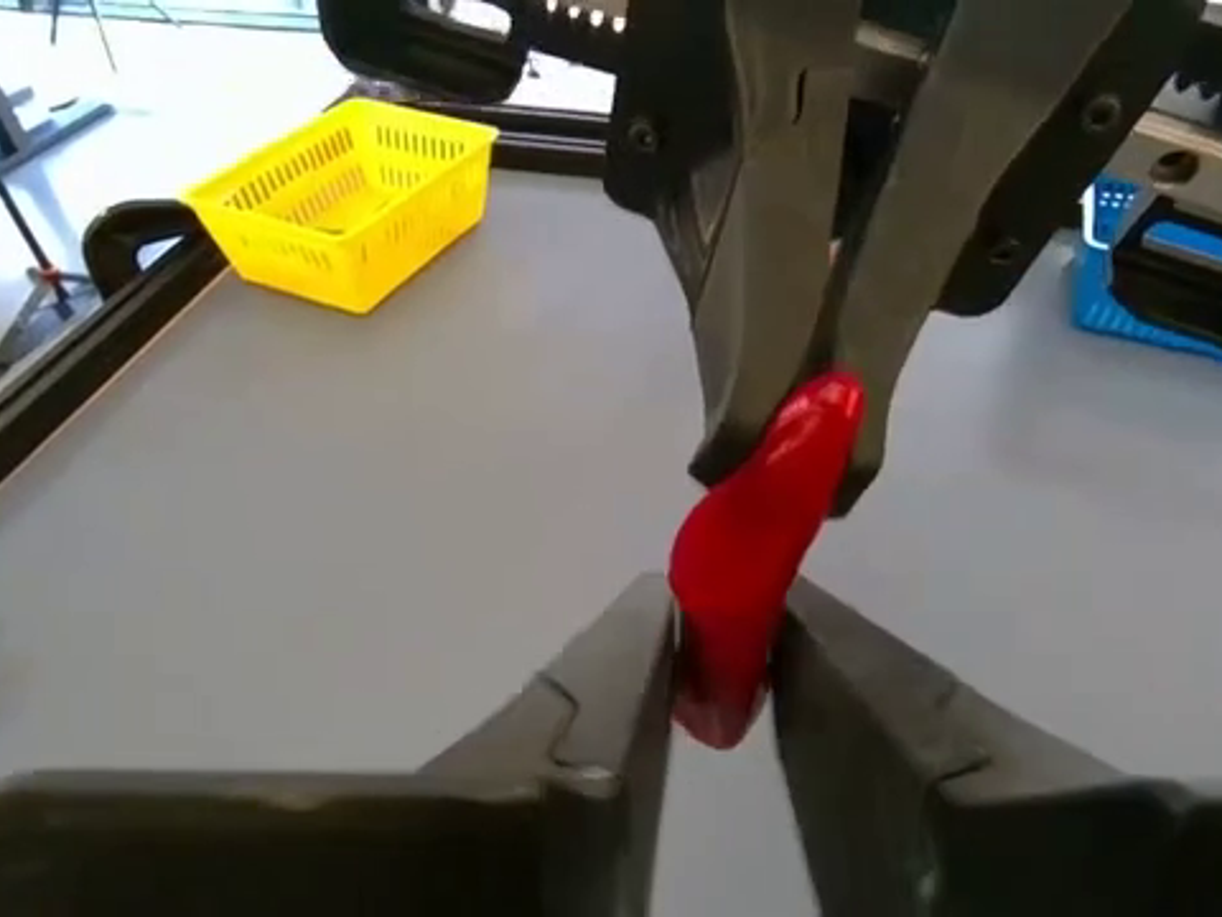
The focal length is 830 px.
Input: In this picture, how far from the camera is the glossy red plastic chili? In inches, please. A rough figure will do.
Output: 3 inches
